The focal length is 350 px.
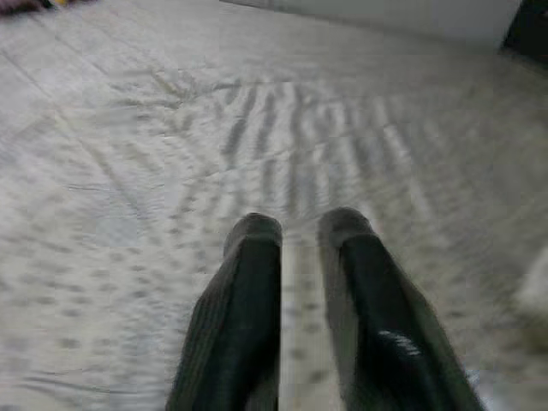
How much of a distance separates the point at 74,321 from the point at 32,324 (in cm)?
2.0

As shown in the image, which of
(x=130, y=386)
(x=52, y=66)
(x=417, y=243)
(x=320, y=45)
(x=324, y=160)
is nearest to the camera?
(x=130, y=386)

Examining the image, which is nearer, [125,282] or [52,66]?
[125,282]

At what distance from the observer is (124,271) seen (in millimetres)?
227

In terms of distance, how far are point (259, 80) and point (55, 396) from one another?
20.02 inches

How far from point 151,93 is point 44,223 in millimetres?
272

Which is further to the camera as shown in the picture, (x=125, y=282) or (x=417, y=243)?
(x=417, y=243)

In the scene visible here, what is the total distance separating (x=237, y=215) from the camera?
11.38 inches

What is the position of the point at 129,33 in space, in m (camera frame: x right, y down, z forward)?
(-0.285, -0.337, 0.683)

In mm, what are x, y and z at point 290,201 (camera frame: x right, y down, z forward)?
(16, -2, 316)

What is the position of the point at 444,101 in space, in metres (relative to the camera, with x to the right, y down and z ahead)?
(0.313, -0.187, 0.631)

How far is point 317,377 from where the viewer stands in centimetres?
18.5

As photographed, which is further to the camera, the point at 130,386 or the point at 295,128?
the point at 295,128

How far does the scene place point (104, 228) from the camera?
25.7cm

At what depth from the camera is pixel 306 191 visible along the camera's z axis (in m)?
0.33

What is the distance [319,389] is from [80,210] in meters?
0.21

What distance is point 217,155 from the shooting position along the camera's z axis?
36.3 centimetres

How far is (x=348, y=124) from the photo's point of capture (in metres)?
0.48

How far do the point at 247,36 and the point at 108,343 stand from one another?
2.538 feet

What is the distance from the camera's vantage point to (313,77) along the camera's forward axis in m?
0.63

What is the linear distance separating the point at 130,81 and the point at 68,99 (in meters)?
0.10

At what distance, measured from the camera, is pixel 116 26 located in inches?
28.15

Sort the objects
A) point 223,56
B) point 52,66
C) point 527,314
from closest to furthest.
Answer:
1. point 527,314
2. point 52,66
3. point 223,56
